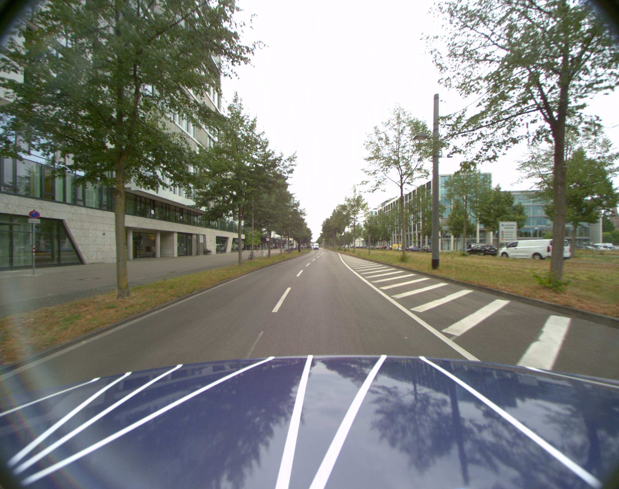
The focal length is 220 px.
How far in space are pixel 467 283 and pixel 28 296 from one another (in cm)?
1565

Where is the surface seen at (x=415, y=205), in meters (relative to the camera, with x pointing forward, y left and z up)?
(35.25, -17.05, 6.63)

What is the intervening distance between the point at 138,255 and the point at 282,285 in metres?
25.3

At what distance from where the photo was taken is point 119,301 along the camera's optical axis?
19.7 ft

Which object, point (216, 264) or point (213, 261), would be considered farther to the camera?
point (213, 261)

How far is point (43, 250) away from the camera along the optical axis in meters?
15.2

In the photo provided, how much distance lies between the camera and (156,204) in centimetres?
2761

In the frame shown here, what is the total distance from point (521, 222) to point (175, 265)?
4413 centimetres

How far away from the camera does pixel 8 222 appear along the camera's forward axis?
44.3 feet

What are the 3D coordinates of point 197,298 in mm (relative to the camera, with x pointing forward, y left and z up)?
(7295, 3813, -1725)

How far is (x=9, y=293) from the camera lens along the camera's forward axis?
27.0 feet

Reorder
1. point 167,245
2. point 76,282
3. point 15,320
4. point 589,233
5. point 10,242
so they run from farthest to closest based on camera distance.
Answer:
point 589,233
point 167,245
point 10,242
point 76,282
point 15,320

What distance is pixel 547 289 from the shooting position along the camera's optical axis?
5.86m

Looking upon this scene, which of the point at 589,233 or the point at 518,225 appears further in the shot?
the point at 589,233

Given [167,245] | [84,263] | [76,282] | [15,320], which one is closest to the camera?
[15,320]

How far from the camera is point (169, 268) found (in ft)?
55.7

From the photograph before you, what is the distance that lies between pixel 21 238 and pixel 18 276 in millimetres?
4484

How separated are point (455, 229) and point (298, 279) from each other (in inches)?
1758

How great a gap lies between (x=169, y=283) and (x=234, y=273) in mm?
3596

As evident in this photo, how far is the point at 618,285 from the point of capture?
7.42 meters

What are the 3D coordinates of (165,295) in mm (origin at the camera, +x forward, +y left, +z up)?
(7001, 4693, -1558)

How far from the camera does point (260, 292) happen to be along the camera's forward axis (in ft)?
26.0

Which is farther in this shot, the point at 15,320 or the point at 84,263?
the point at 84,263
